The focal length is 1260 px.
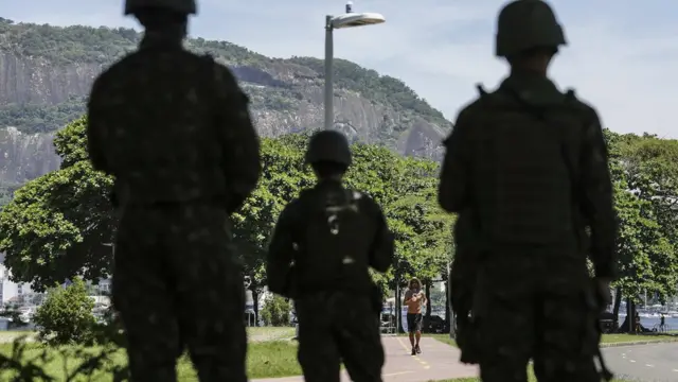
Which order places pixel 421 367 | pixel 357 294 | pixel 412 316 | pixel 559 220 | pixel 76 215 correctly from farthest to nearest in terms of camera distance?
pixel 76 215 > pixel 412 316 > pixel 421 367 > pixel 357 294 > pixel 559 220

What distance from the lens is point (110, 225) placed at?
59.3 metres

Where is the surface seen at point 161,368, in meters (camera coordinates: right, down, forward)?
(-0.74, 0.74, 5.20)

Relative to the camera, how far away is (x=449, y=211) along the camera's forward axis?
5.54 metres

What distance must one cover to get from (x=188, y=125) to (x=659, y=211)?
228 ft

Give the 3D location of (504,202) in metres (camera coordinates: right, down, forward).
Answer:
(0.68, 0.05, 5.16)

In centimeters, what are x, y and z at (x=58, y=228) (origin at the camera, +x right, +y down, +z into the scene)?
(-1318, 177, 5903)

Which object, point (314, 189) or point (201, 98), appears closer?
point (201, 98)

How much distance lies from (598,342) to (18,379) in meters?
3.38

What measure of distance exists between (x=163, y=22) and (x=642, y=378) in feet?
63.3

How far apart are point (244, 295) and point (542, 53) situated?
1.63 m

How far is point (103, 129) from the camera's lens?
17.9ft

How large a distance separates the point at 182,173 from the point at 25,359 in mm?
2595

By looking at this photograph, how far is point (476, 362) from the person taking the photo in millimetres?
5270

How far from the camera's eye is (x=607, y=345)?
4234cm

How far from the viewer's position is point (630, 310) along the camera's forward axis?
7125 centimetres

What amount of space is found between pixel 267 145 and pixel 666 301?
24.7m

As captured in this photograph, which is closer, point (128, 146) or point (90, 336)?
point (128, 146)

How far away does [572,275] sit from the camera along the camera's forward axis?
5055mm

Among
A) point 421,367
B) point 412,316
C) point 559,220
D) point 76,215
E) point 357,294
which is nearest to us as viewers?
point 559,220

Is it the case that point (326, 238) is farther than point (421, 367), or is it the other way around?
point (421, 367)

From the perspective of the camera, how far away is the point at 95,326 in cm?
783

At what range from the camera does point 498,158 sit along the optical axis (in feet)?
17.1
